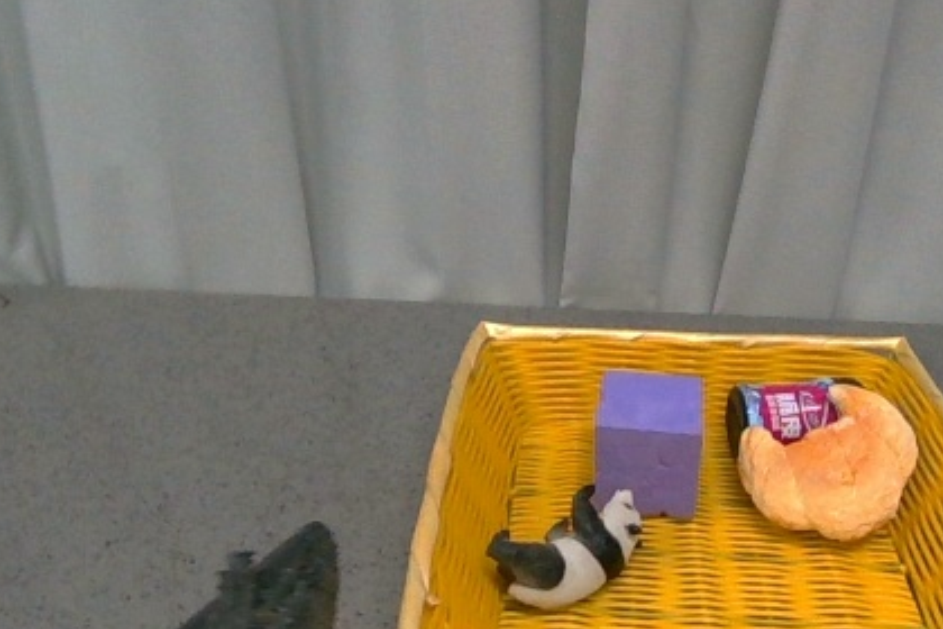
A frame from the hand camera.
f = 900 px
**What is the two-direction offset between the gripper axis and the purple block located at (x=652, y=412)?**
0.033 m right, 0.185 m down

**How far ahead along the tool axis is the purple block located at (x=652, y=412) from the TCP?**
Approx. 0.336 m

